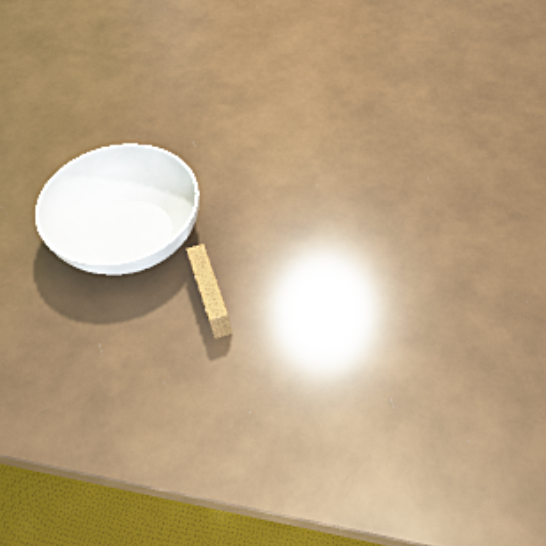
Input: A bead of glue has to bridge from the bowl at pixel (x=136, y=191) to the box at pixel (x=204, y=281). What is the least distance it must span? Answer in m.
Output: about 0.009 m
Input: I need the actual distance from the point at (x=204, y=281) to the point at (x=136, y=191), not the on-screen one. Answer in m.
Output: about 0.197 m
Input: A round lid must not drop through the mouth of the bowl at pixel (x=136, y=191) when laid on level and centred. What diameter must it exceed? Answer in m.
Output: about 0.179 m
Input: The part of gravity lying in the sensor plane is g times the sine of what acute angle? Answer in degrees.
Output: about 36°
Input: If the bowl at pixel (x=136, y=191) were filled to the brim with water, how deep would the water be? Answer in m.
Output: about 0.059 m
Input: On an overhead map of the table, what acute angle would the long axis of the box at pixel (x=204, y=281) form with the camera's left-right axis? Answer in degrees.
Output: about 72°
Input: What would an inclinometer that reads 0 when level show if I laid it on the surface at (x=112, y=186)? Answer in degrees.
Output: about 44°
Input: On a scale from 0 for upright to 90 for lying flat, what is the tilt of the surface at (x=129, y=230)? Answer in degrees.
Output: about 90°
